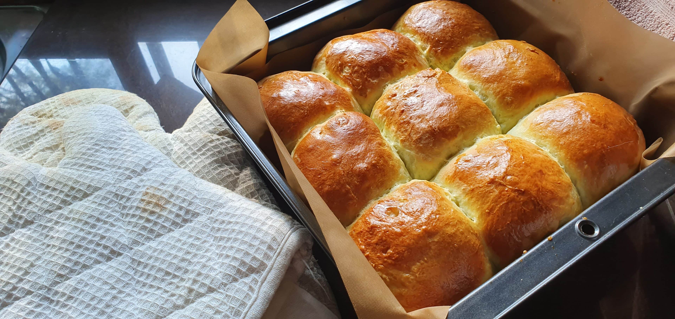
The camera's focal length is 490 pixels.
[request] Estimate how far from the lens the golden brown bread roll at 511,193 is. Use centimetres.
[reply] Around 29.0 centimeters.
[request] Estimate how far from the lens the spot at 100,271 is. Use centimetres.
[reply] Around 28.0 centimeters.
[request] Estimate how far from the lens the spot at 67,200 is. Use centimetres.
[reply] Around 30.7 centimeters.
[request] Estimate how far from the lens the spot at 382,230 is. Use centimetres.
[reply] Around 28.3 centimeters.
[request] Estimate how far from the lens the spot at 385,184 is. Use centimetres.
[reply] Around 31.2 centimeters.
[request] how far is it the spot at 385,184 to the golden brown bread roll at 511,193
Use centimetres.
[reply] It's about 7.6 centimeters.
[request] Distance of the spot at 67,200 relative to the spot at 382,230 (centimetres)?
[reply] Around 19.7 centimeters.
